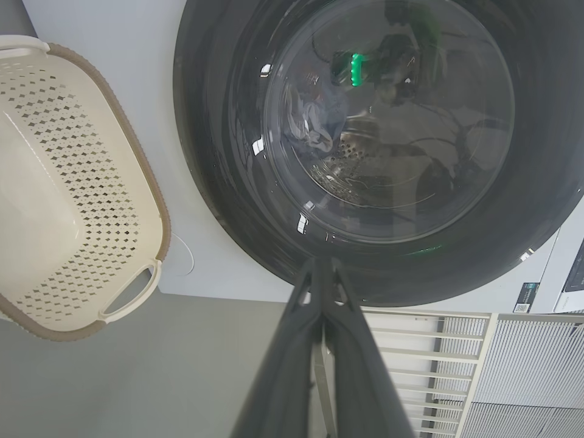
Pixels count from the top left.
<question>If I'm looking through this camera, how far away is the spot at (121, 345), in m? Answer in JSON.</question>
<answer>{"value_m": 0.565}</answer>
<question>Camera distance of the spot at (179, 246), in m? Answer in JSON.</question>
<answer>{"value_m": 0.542}</answer>
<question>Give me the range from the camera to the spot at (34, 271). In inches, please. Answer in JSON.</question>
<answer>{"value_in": 17.3}</answer>
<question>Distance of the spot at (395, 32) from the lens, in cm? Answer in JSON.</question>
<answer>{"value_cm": 31.5}</answer>
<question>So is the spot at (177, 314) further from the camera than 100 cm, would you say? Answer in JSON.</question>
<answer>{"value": false}</answer>
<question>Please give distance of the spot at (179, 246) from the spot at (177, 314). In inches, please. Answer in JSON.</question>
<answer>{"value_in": 9.6}</answer>
